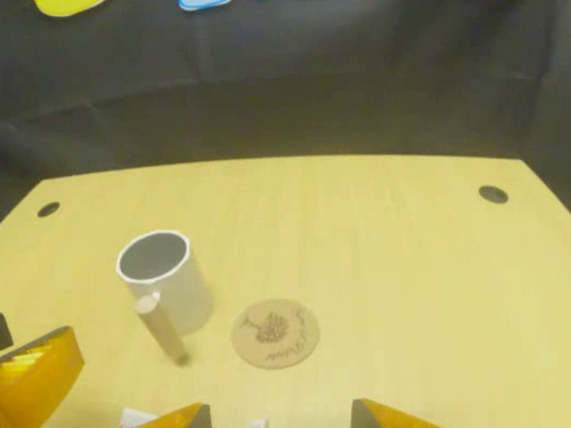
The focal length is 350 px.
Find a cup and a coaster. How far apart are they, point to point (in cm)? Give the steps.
Cup: at (147, 268), depth ≈ 33.1 cm
Coaster: at (277, 325), depth ≈ 32.7 cm
Gap in the image plane ≈ 14.4 cm
Depth gap = 33.1 - 32.7 = 0.4 cm
Straight-line distance = √(gap in the image plane² + depth gap²) = √(14.4² + 0.4²) = 14.4 cm
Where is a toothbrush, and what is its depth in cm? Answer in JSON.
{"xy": [259, 423], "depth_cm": 24.7}
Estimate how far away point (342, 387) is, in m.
0.270
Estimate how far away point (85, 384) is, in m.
0.280
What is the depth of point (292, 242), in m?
0.434
